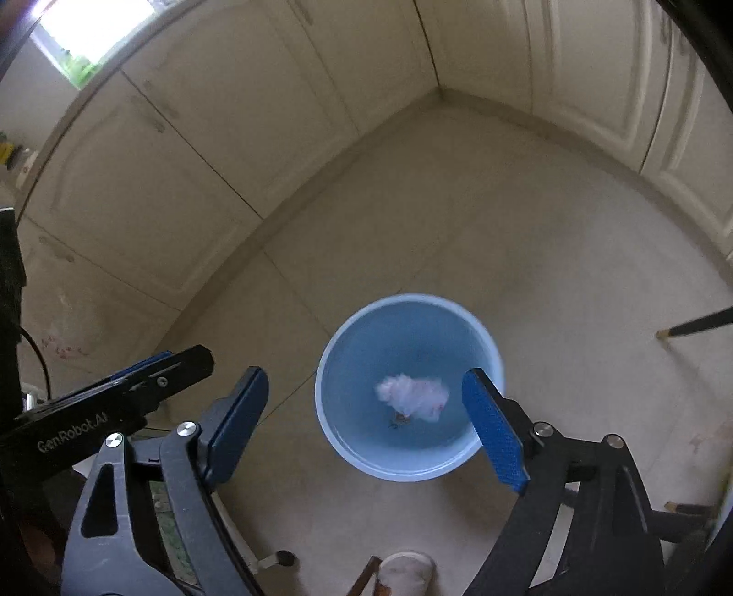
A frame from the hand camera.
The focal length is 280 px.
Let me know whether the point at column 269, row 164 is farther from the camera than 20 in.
yes

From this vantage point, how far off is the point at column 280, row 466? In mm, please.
Looks like 586 mm.

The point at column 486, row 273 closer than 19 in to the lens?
no

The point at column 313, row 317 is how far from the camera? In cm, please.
Around 72.2 cm.

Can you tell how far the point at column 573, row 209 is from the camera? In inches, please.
That's 22.6 in.

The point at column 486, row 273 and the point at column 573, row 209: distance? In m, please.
It comes to 0.324 m.

